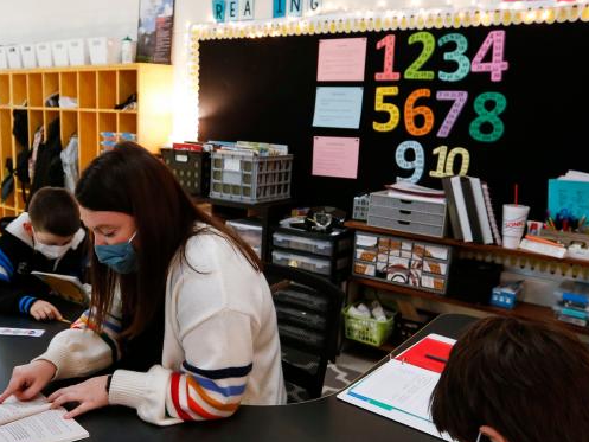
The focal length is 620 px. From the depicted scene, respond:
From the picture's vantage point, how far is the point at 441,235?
3.10 meters

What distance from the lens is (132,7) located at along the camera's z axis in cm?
452

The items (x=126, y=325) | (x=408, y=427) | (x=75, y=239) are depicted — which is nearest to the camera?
(x=408, y=427)

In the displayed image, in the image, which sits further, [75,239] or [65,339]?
[75,239]

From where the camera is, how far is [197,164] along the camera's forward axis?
3662 millimetres

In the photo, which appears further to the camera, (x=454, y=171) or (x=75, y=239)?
(x=454, y=171)

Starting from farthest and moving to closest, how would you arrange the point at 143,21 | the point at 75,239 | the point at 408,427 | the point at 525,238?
the point at 143,21
the point at 525,238
the point at 75,239
the point at 408,427

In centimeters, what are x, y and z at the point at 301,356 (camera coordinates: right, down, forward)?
(3, 62, 285)

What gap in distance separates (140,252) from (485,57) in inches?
90.9

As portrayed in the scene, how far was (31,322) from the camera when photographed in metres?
1.82

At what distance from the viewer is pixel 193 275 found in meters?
1.33

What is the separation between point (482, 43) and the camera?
315cm

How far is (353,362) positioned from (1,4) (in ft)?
14.8

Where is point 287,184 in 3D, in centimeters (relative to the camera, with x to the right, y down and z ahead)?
(-6, -21, 379)

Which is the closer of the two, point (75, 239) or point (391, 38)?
point (75, 239)

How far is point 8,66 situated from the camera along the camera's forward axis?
5173mm

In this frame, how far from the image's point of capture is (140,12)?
445cm

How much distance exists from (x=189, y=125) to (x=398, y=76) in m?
1.54

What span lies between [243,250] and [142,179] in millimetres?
282

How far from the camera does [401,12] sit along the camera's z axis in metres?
3.36

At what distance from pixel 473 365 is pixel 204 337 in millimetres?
543

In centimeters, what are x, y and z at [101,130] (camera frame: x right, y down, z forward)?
(-144, -67, 453)

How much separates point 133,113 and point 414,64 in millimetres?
1914
